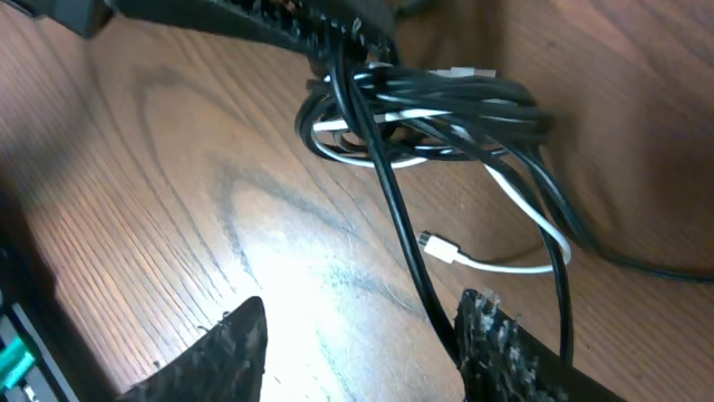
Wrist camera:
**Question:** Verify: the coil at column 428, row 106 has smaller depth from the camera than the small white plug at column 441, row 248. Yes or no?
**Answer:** yes

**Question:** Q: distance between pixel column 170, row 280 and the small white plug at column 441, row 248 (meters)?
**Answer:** 0.190 m

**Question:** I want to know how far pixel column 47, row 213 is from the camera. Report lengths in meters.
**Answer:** 0.291 m

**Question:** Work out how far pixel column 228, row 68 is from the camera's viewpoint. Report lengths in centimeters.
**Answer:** 26.7 cm

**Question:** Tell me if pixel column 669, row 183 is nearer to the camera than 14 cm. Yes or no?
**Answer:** no

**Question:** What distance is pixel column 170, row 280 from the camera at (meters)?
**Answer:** 0.256 m

